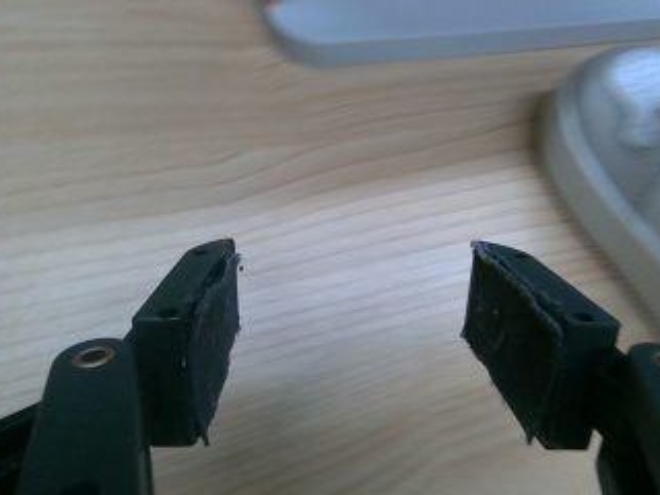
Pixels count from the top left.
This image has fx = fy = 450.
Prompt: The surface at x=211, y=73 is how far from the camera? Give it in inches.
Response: 7.5 in.

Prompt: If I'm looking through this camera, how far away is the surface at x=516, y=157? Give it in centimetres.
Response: 19.1 cm.

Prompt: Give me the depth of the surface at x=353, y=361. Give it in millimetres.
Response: 135 mm.

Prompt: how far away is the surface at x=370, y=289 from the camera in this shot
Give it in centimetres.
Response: 14.8 cm.

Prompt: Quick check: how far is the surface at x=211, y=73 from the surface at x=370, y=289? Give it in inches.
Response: 4.6 in.

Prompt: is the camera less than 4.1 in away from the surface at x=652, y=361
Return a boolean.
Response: True

